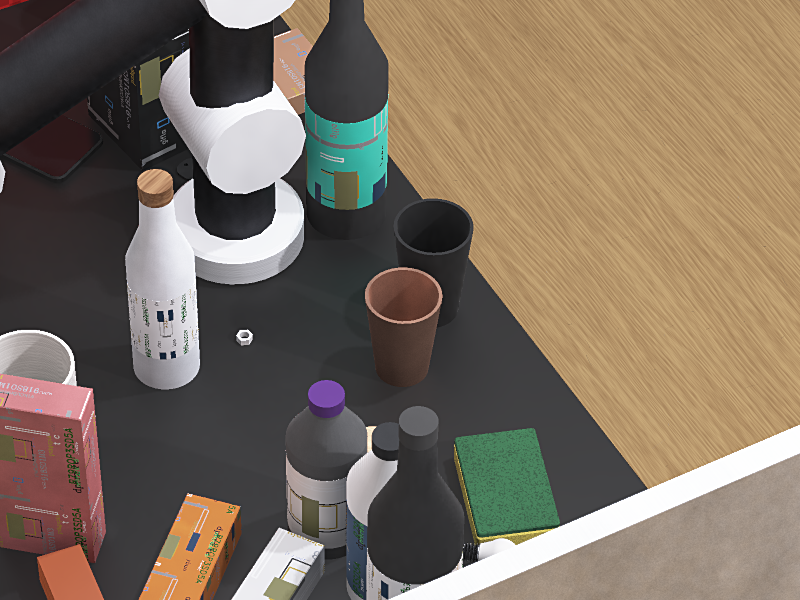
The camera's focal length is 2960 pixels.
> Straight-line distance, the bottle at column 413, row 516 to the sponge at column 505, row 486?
Best guess: 0.28 m.
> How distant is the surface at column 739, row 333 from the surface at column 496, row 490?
About 1.48 m apart.
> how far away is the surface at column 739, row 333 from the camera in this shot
3.97 m.
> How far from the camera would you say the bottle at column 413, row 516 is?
2.27 m or so.
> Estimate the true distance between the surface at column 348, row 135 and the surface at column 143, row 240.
Looks like 0.25 m.
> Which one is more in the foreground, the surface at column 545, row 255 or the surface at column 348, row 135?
The nearer one is the surface at column 348, row 135.
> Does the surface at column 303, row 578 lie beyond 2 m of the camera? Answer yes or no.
yes
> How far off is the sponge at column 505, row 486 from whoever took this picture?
Approximately 2.54 m.
